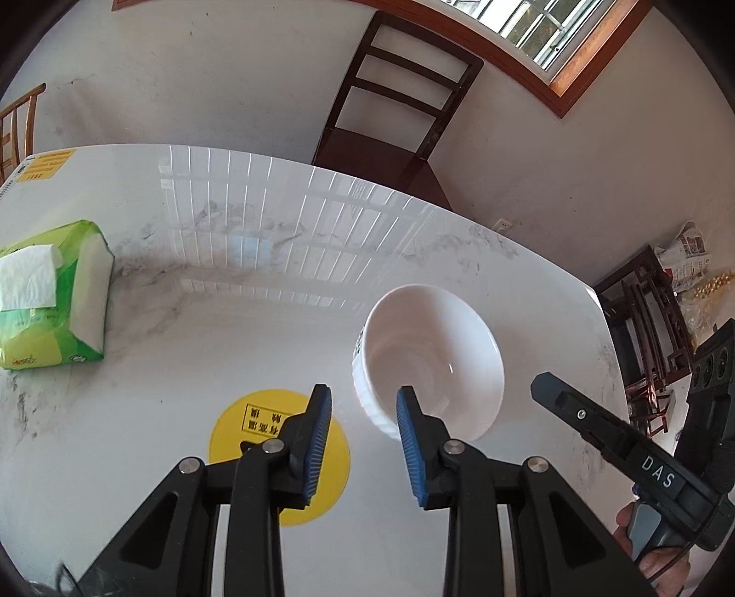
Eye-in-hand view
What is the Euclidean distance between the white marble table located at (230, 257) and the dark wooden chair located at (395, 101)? 76.3 cm
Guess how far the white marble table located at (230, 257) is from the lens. 22.2 cm
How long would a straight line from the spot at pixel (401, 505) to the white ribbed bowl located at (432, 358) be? 12.3 cm
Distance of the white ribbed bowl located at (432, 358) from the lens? 22.6 cm
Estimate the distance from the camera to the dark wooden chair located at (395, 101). 65.4 cm
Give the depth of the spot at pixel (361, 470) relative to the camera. 18.3 cm
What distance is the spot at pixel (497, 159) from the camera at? 83.6 cm
